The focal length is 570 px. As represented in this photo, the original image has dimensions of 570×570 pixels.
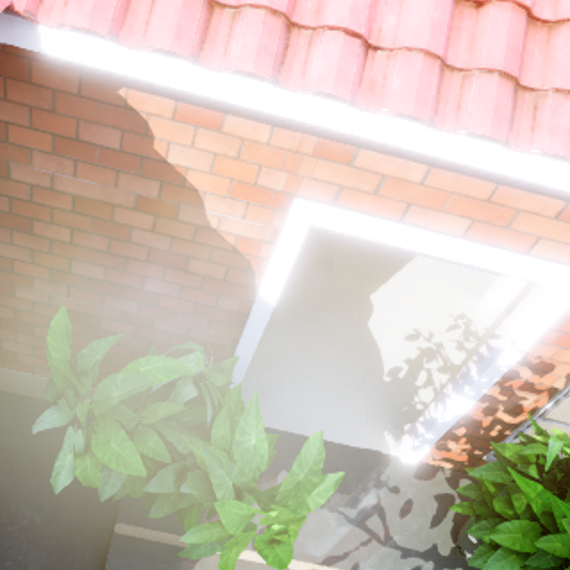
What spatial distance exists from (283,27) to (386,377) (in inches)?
149

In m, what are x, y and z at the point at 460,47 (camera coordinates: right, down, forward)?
(0.73, -1.01, 2.54)

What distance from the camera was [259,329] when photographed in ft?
12.5

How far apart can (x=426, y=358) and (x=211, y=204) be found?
3413 mm

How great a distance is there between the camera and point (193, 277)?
11.7 ft

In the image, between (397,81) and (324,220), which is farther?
(324,220)

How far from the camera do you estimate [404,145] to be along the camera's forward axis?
2.58 metres

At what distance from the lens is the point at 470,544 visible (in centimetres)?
433

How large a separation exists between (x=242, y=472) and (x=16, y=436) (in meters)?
2.58

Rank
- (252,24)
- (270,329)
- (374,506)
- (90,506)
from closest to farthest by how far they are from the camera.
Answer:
(252,24) < (90,506) < (374,506) < (270,329)

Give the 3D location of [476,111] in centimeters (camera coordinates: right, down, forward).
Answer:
(77, -72, 248)

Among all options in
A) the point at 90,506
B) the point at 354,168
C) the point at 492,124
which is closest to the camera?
the point at 492,124

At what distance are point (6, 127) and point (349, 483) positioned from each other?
3.54 m

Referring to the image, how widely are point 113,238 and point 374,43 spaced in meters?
1.82

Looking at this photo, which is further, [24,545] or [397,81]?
[24,545]

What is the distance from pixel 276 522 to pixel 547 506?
6.02 ft

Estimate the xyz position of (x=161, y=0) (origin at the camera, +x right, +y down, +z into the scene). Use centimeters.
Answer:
(-51, -115, 225)

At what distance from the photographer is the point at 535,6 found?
103 inches

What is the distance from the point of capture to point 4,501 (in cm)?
395

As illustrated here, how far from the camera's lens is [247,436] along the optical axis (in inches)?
110

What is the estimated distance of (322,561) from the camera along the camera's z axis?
4.09 m

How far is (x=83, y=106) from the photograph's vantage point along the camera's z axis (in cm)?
275

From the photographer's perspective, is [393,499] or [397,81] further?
[393,499]
